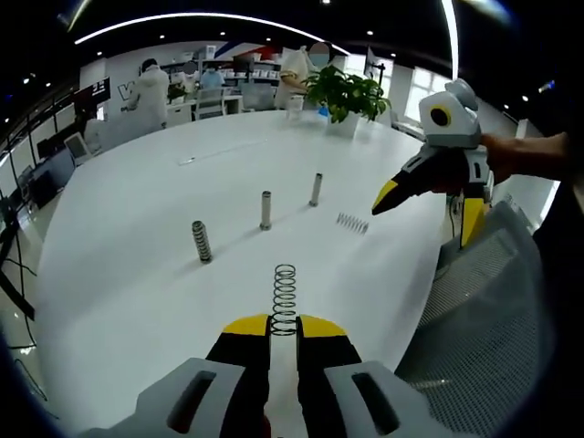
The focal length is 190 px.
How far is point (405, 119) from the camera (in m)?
3.950
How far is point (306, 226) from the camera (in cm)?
29.2
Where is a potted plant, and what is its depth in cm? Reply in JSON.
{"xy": [177, 91], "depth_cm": 231.9}
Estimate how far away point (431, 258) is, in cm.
26.2
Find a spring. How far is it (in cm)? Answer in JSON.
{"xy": [358, 225], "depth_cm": 30.5}
